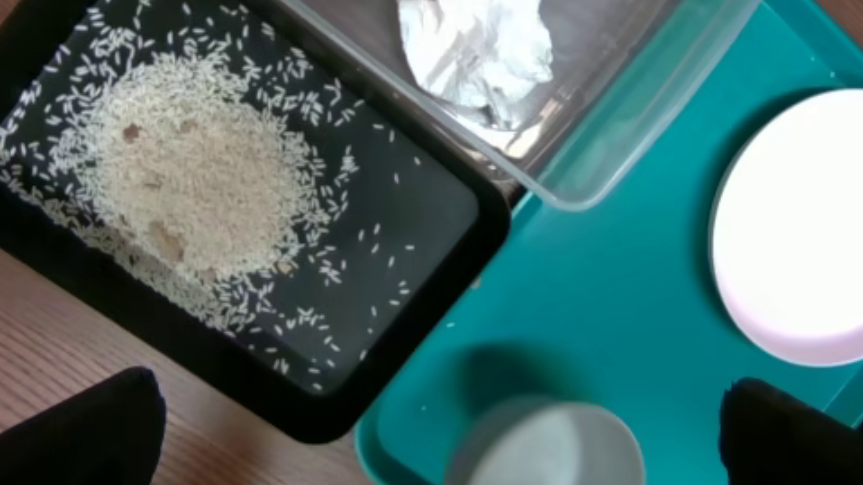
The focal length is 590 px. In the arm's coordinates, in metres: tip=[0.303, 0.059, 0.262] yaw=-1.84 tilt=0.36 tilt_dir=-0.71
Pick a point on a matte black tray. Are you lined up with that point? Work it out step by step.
Matte black tray: at (400, 204)
Spot straight below the gripper: (373, 193)
Error right in the image ≈ 0.018 m
Error up in the image ≈ -0.008 m
Image right, in the arm's axes = (cos(yaw), sin(yaw)) = (cos(-1.84), sin(-1.84)) = (-0.266, -0.964)
Image up, in the arm's axes = (-sin(yaw), cos(yaw)) = (0.964, -0.266)
Move = error right × image right + error up × image up = 0.018 × (-0.266, -0.964) + (-0.008) × (0.964, -0.266) = (-0.013, -0.015) m
Target = tip + move = (0.303, 0.059) + (-0.013, -0.015) = (0.290, 0.044) m
Length of the move = √((-0.013)² + (-0.015)²) = 0.01985 m
Lined up (within 0.02 m)? 0.01985 < 0.02, so yes
